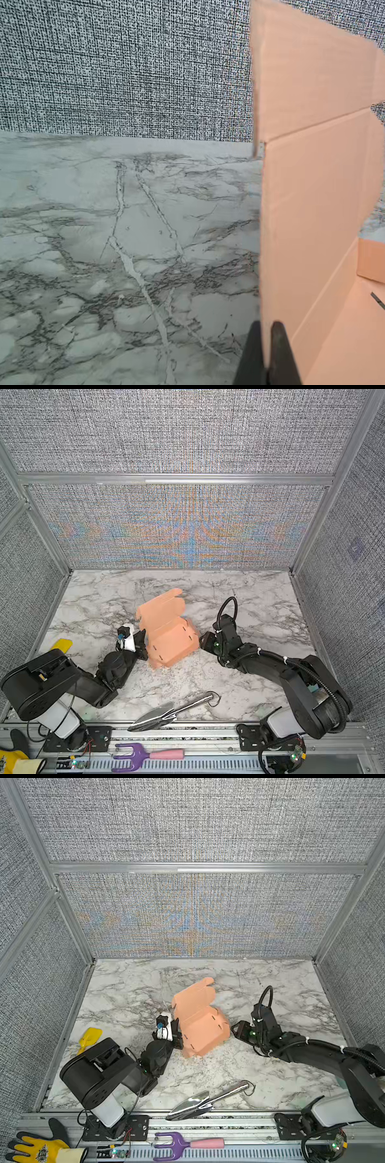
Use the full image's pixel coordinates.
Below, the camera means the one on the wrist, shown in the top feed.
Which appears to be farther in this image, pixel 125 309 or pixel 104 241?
pixel 104 241

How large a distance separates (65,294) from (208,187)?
0.198 m

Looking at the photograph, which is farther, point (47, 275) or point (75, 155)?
point (75, 155)

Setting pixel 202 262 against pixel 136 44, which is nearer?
pixel 202 262

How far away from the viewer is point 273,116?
78 millimetres

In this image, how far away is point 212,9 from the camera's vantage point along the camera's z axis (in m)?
0.446

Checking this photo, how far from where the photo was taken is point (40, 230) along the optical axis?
320 millimetres

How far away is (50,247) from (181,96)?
0.323 meters

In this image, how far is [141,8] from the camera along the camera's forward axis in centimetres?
44.6

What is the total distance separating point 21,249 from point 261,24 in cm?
29.7

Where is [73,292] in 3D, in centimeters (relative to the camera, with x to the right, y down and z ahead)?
(-9.2, 7.6, 26.0)

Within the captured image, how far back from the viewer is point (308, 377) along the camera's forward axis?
0.540ft

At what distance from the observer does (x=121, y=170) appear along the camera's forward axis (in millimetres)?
416

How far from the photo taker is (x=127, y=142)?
0.492 m

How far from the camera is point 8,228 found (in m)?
0.322

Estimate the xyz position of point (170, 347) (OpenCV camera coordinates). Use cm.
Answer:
(-1.3, 10.7, 21.9)

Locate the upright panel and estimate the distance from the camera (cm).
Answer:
(319, 184), 10.7 cm

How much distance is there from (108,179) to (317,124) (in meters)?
0.339
